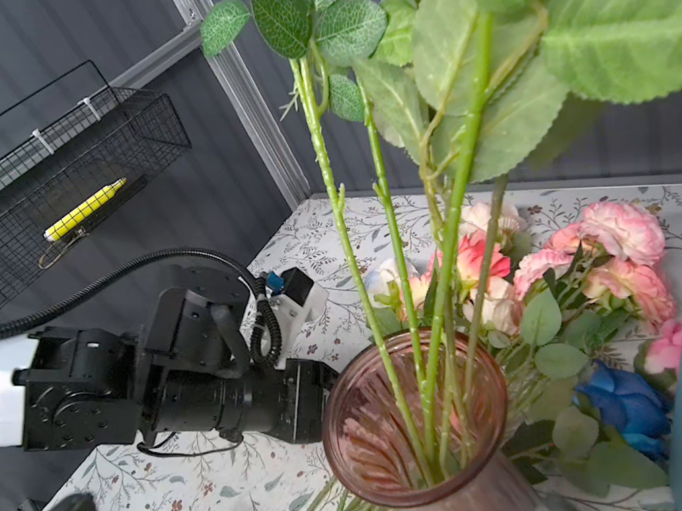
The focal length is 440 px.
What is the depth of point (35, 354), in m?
0.305
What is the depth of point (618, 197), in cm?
56.4
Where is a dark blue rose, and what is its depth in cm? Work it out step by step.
Position in the image: (630, 407)
Endpoints: (616, 429), (652, 387)
Size in pixels = √((652 − 616)² + (429 − 387)²) = 55 px
True size ≈ 3.9 cm
Depth = focal length × true size ÷ size in pixels = 440 × 3.9 ÷ 55 = 31.2 cm
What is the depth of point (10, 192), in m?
0.658
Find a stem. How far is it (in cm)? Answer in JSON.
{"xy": [295, 63], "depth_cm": 22.9}
